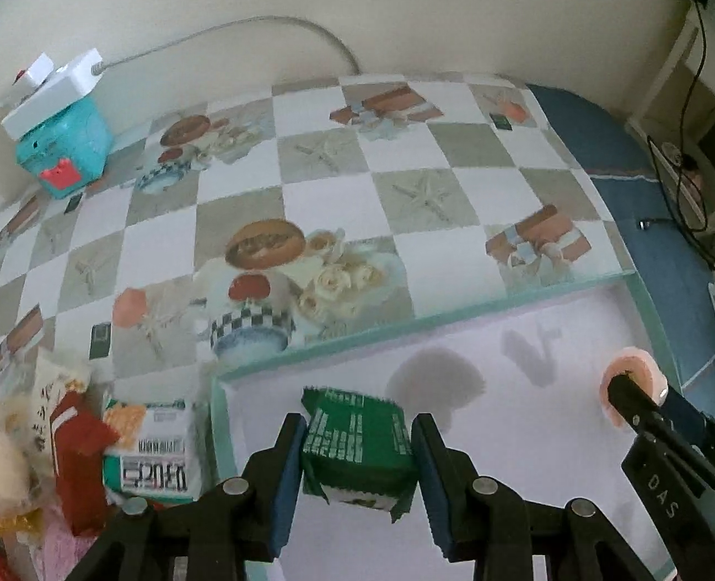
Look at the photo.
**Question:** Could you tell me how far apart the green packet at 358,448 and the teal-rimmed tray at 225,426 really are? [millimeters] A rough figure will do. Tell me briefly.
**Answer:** Estimated: 82 millimeters.

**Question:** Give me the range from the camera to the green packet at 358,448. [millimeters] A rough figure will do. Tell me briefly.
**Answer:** 97 millimeters, roughly.

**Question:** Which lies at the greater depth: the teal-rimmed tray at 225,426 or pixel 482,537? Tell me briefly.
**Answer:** The teal-rimmed tray at 225,426, I'd say.

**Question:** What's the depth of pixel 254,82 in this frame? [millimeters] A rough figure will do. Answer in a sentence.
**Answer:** The camera is 291 millimeters from pixel 254,82.

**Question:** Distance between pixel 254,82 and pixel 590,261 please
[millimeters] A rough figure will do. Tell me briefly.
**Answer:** Best guess: 349 millimeters.

